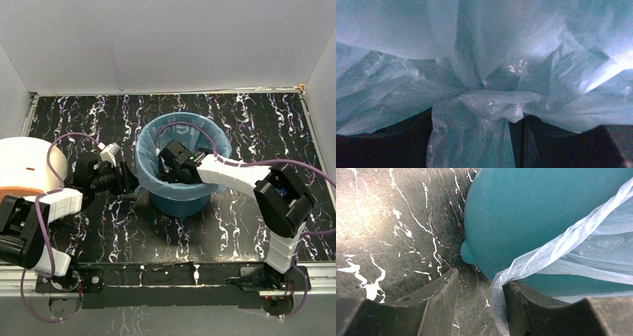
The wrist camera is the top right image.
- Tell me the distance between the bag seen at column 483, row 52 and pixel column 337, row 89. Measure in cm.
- 11.5 cm.
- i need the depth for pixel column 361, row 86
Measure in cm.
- 12.1 cm.
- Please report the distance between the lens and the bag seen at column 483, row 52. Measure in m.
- 0.117 m.
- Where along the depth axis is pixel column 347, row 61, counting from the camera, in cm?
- 11.4 cm.
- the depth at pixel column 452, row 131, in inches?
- 5.0 in.
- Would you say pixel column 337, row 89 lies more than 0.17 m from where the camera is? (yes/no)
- No.
